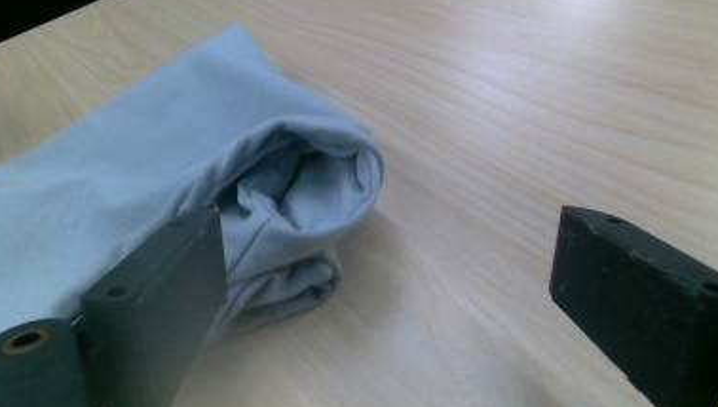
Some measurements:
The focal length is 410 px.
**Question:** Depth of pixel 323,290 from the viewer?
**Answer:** About 147 mm.

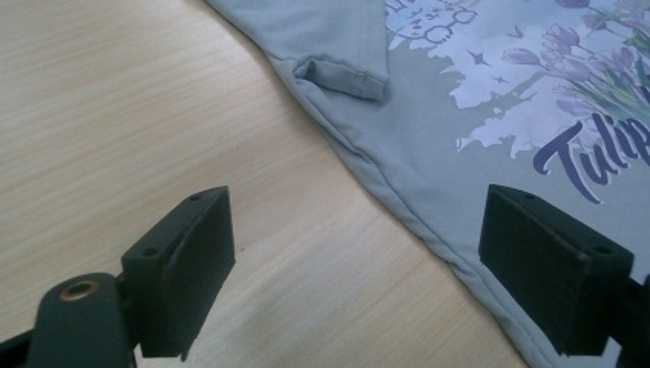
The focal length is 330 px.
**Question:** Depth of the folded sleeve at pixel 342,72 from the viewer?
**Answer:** About 181 mm.

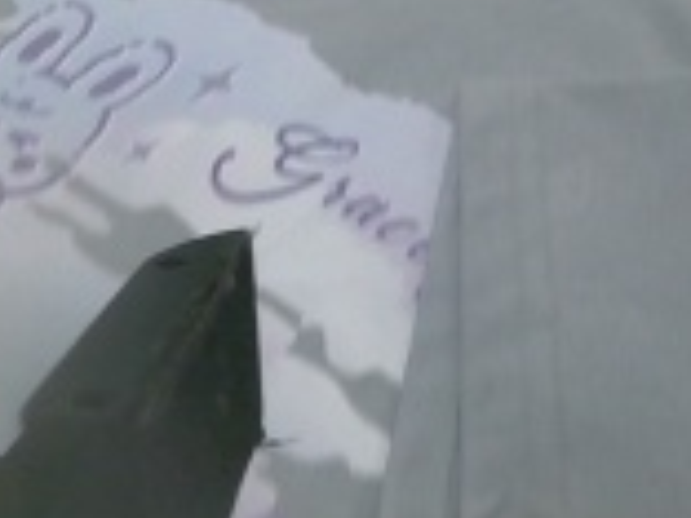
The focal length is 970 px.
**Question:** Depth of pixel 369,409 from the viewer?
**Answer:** About 178 mm.

